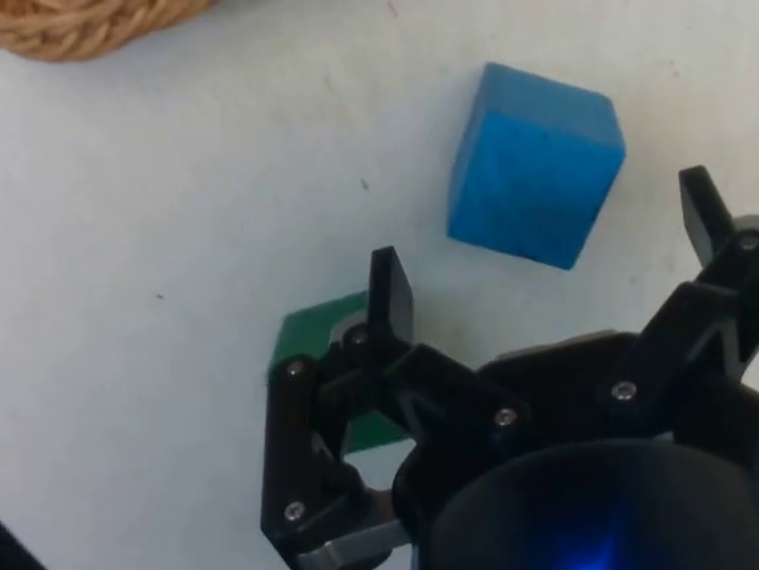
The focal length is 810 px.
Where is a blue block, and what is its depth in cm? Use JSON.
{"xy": [534, 165], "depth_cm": 27.0}
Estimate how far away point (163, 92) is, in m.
0.314
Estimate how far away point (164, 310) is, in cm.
37.7
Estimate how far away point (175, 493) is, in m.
0.452
